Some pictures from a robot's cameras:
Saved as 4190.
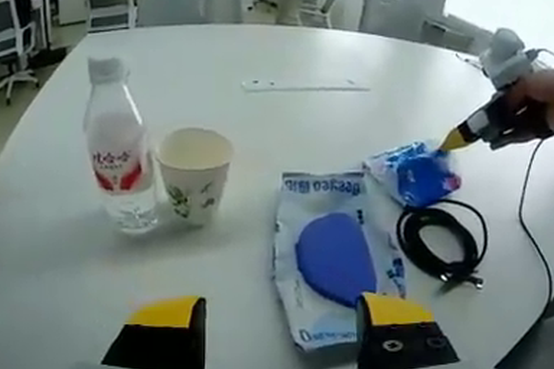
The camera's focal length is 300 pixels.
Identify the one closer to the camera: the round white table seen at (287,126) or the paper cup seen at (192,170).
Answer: paper cup
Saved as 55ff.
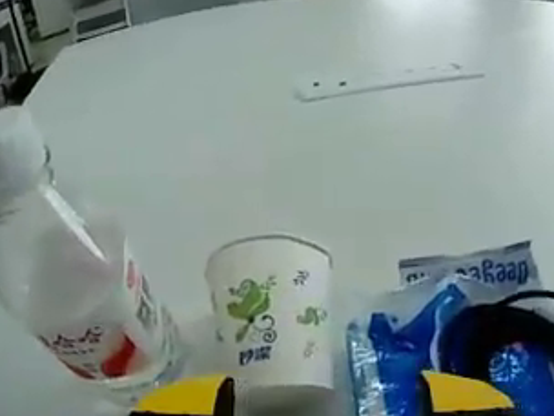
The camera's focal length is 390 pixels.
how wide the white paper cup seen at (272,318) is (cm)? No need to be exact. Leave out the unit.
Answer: 6
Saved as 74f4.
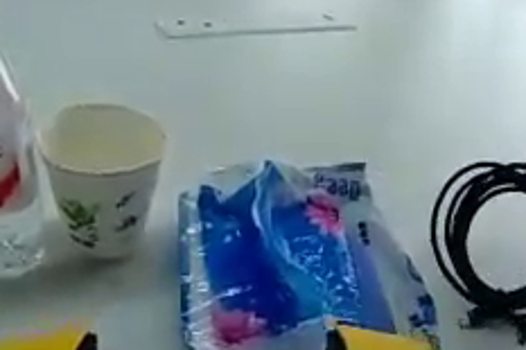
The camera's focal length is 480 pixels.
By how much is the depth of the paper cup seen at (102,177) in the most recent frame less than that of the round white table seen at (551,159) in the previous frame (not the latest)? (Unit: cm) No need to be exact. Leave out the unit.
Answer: 12
